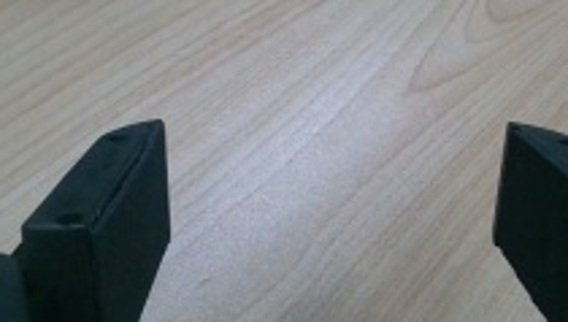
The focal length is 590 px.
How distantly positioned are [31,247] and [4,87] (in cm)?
12.0

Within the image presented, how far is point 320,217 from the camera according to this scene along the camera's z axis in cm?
15.1

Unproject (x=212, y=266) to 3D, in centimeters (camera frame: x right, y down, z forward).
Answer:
(-1.7, 2.5, 14.3)

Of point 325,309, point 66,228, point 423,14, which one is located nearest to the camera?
point 66,228

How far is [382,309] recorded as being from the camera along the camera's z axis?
138 mm

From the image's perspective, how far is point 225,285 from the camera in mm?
140

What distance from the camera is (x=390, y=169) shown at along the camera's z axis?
16.1cm

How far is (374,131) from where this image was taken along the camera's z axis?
16.8 centimetres

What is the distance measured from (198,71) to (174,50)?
1.3 centimetres

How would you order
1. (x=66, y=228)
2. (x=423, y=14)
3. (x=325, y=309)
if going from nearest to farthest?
(x=66, y=228) → (x=325, y=309) → (x=423, y=14)

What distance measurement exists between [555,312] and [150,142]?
0.065 meters

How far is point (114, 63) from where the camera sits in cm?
17.9

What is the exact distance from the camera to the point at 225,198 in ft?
0.503

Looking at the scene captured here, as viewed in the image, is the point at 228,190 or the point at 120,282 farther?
the point at 228,190

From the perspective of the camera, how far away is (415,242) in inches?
5.84

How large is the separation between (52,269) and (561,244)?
0.067m

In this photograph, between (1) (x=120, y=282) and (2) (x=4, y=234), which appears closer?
(1) (x=120, y=282)

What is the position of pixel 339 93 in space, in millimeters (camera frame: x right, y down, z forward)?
(17, -20, 176)

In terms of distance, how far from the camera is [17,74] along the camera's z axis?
175 millimetres

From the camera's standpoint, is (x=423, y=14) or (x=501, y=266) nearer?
(x=501, y=266)

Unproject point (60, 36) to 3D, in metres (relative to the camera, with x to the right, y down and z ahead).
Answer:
(-0.071, -0.040, 0.185)
